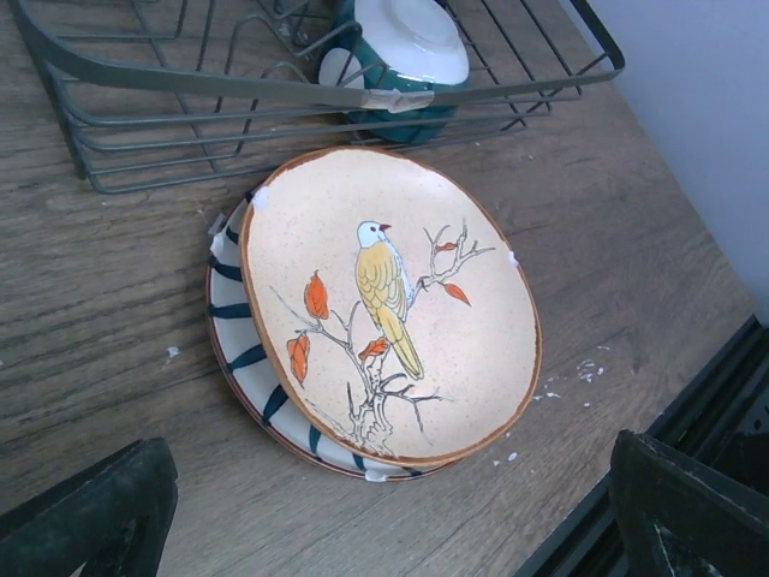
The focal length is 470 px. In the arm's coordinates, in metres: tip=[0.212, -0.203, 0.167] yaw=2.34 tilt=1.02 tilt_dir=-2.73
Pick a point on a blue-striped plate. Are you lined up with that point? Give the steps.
Blue-striped plate: at (252, 378)
Spot straight below the gripper: (227, 509)
Error right in the picture ≈ -0.001 m
Error up in the picture ≈ 0.057 m
Picture right, in the arm's axes = (cos(yaw), sin(yaw)) = (cos(2.34), sin(2.34)) = (-0.696, 0.718)
Picture up, in the arm's axes = (-sin(yaw), cos(yaw)) = (-0.718, -0.696)
Move = error right * picture right + error up * picture up = -0.001 * (-0.696, 0.718) + 0.057 * (-0.718, -0.696) = (-0.040, -0.040) m
Goal = tip + move = (0.212, -0.203) + (-0.040, -0.040) = (0.172, -0.243) m
Distance to move = sqrt((-0.040)^2 + (-0.040)^2) = 0.057 m
Lined up (within 0.02 m)? 0.057 >= 0.02, so no
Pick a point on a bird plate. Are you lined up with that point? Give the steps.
Bird plate: at (388, 293)
Spot straight below the gripper: (227, 509)
Error right in the picture ≈ 0.074 m
Error up in the picture ≈ 0.121 m
Picture right, in the arm's axes = (cos(yaw), sin(yaw)) = (cos(2.34), sin(2.34)) = (-0.696, 0.718)
Picture up, in the arm's axes = (-sin(yaw), cos(yaw)) = (-0.718, -0.696)
Move = error right * picture right + error up * picture up = 0.074 * (-0.696, 0.718) + 0.121 * (-0.718, -0.696) = (-0.138, -0.031) m
Goal = tip + move = (0.212, -0.203) + (-0.138, -0.031) = (0.074, -0.234) m
Distance to move = sqrt((-0.138)^2 + (-0.031)^2) = 0.141 m
Lined up (within 0.02 m)? 0.141 >= 0.02, so no
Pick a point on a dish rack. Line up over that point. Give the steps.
Dish rack: at (164, 57)
Spot straight below the gripper: (227, 509)
Error right in the picture ≈ -0.081 m
Error up in the picture ≈ 0.260 m
Picture right, in the arm's axes = (cos(yaw), sin(yaw)) = (cos(2.34), sin(2.34)) = (-0.696, 0.718)
Picture up, in the arm's axes = (-sin(yaw), cos(yaw)) = (-0.718, -0.696)
Move = error right * picture right + error up * picture up = -0.081 * (-0.696, 0.718) + 0.260 * (-0.718, -0.696) = (-0.130, -0.239) m
Goal = tip + move = (0.212, -0.203) + (-0.130, -0.239) = (0.082, -0.442) m
Distance to move = sqrt((-0.130)^2 + (-0.239)^2) = 0.272 m
Lined up before moving (within 0.02 m)? 0.272 >= 0.02, so no
